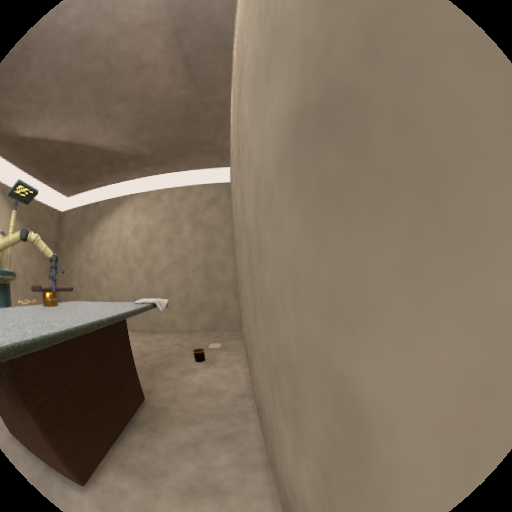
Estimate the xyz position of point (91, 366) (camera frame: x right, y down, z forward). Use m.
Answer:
(-0.788, 0.529, 0.576)

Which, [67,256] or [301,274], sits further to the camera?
[67,256]

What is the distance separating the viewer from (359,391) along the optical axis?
0.07 m

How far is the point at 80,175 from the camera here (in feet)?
8.06

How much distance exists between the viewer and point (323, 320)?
0.368 ft

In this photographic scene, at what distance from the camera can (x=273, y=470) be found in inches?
15.09

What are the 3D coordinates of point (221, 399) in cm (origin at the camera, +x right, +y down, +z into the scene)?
(-24.3, 101.0, 108.4)

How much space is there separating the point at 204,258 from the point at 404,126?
3.15 meters

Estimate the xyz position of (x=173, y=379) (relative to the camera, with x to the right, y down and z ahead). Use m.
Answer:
(-0.720, 1.078, 1.340)

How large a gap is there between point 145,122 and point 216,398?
319.3 cm

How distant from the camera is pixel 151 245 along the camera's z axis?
9.754 feet

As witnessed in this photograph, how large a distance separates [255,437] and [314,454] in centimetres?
96.6

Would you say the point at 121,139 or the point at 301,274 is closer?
the point at 301,274

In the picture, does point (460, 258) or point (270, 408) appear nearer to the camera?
point (460, 258)

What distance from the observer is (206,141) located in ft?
8.60

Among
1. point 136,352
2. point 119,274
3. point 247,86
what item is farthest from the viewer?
point 119,274

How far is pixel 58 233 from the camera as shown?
2.68 m

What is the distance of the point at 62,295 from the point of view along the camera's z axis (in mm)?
2579

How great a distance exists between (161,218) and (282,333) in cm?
336.4

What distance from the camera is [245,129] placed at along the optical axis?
44.6cm

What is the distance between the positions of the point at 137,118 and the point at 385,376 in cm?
301.8

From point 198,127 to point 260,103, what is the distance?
8.939 feet

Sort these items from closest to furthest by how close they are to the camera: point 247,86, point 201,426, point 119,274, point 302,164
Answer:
1. point 302,164
2. point 247,86
3. point 201,426
4. point 119,274
